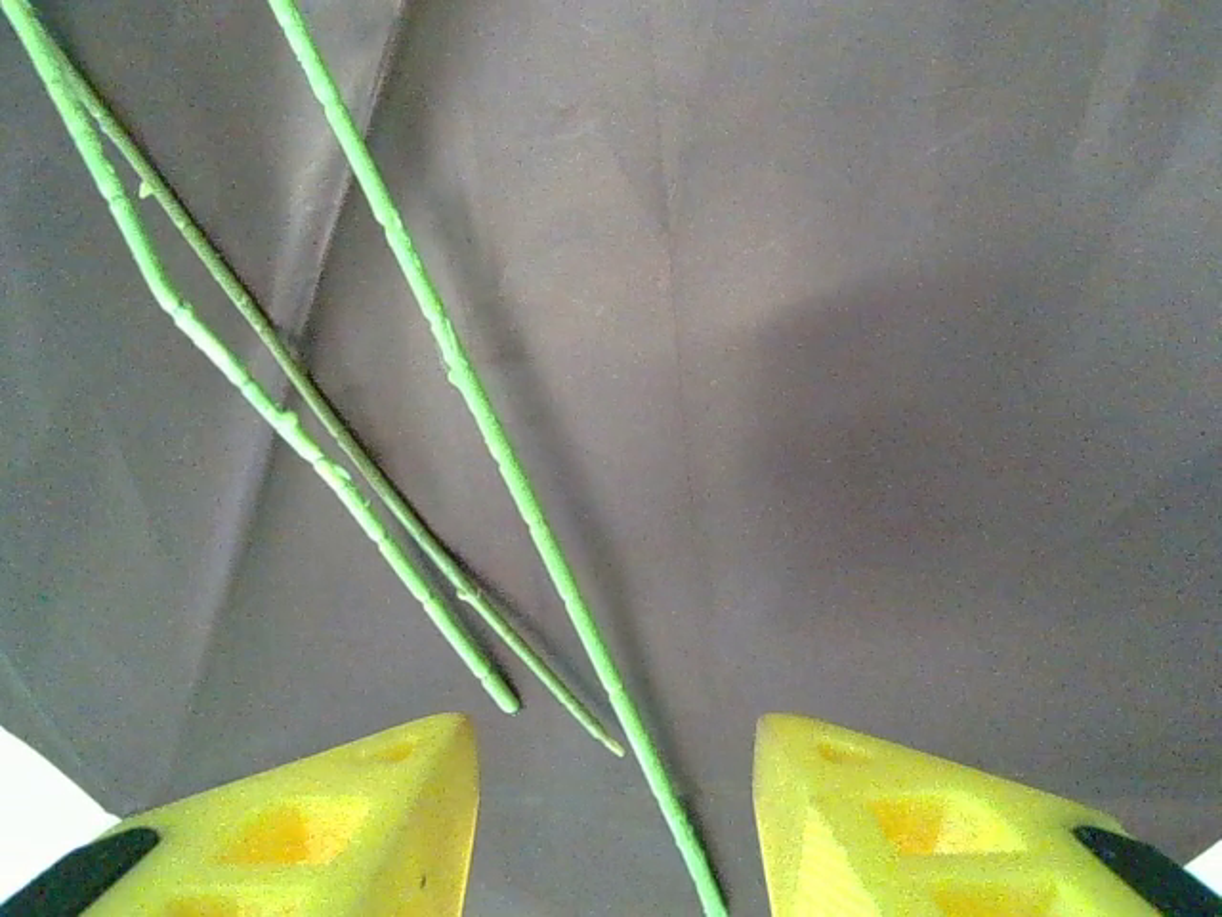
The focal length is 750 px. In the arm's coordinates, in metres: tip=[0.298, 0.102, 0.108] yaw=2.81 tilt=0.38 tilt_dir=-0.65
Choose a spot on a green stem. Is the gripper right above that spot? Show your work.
Green stem: pixel (461, 371)
Spot straight below the gripper: (758, 487)
Offset right in the image ≈ -0.071 m
Offset up in the image ≈ 0.026 m
Image right, in the arm's axes = (cos(yaw), sin(yaw)) = (cos(2.81), sin(2.81)) = (-0.946, 0.326)
Image up, in the arm's axes = (-sin(yaw), cos(yaw)) = (-0.326, -0.946)
Move = offset right × image right + offset up × image up = -0.071 × (-0.946, 0.326) + 0.026 × (-0.326, -0.946) = (0.059, -0.048) m
Target = tip + move = (0.298, 0.102) + (0.059, -0.048) = (0.357, 0.054) m
Length of the move = √(0.059² + (-0.048)²) = 0.076 m
Lined up (within 0.02 m)? 0.076 ≥ 0.02, so no
